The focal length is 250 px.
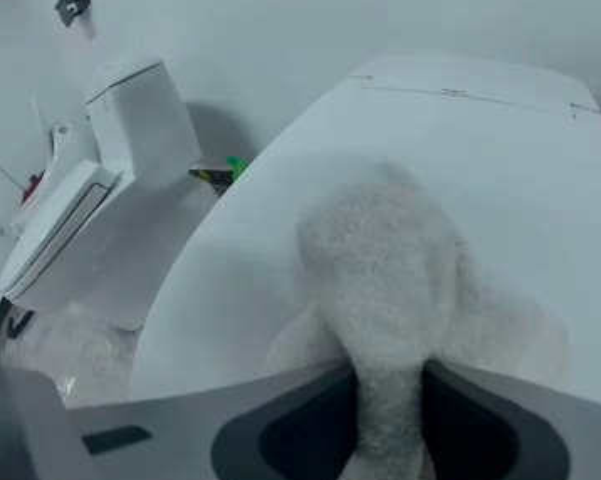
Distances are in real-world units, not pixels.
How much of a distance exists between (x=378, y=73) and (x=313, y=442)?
456 millimetres

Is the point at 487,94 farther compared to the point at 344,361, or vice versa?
the point at 487,94

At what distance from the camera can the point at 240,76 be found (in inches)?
29.31

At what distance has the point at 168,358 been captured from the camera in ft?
0.56

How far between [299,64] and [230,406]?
0.75 meters

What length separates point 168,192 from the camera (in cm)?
76.3

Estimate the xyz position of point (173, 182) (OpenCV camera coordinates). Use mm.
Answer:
(-374, -163, 751)

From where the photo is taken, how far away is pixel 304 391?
0.08 metres

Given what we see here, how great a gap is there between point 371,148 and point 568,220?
0.18 meters

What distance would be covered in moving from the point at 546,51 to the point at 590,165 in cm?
39.0

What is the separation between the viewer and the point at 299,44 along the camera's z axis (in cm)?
57.3

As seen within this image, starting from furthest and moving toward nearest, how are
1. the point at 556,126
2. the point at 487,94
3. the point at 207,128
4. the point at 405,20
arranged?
the point at 207,128 → the point at 405,20 → the point at 487,94 → the point at 556,126

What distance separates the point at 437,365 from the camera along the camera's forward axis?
0.08 m

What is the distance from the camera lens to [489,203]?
5.86 inches

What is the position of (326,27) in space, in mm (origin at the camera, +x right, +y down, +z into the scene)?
(25, -498, 504)

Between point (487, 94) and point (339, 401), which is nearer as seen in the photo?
point (339, 401)

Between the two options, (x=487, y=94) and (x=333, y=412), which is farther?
(x=487, y=94)

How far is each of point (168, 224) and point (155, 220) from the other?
0.05m

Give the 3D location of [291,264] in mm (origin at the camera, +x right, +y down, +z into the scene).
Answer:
(-7, 17, 181)

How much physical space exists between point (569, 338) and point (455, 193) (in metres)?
0.13

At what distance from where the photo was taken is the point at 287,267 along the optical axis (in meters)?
0.18

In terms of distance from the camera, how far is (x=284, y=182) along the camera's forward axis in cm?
24.1

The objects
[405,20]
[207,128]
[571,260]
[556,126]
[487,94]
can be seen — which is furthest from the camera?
[207,128]
